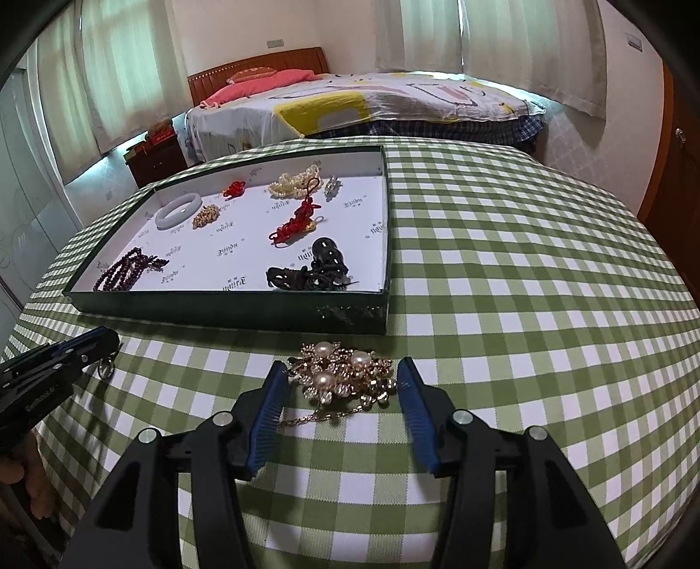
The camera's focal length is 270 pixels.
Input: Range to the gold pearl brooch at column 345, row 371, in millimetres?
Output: Approximately 119 millimetres.
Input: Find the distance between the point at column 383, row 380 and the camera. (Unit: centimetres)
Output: That's 12.1 centimetres.
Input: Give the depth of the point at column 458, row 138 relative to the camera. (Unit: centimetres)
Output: Depth: 71.4 centimetres.
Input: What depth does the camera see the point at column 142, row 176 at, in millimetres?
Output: I'd say 1497 millimetres.
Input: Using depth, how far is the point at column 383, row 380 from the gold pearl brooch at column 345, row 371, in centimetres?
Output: The distance is about 1.9 centimetres.
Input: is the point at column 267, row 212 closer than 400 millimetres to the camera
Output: Yes.
